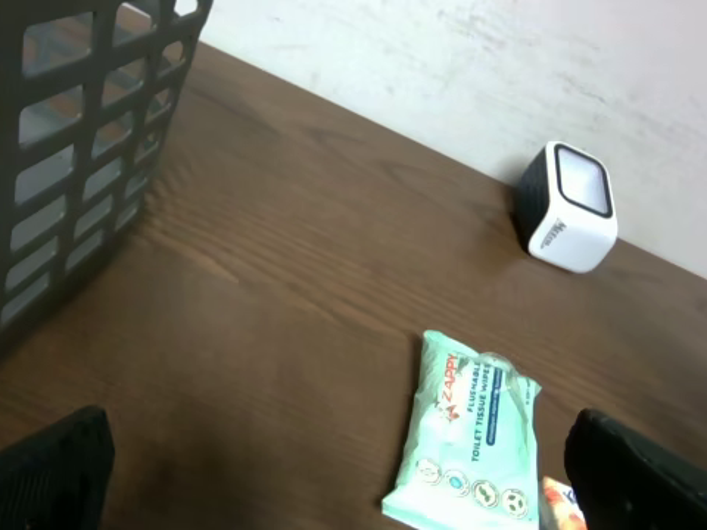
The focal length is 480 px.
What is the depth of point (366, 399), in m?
0.29
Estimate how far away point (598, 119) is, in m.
0.56
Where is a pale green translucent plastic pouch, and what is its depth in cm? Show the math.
Pixel: (466, 485)
Endpoints: (409, 425), (535, 456)
Apparent size = sqrt((535 - 409)**2 + (456 - 425)**2) = 130 px
Real size ~ 7.0 cm
Distance = focal length * real size / apparent size = 480 * 7.0 / 130 = 25.8 cm
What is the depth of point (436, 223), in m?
0.48
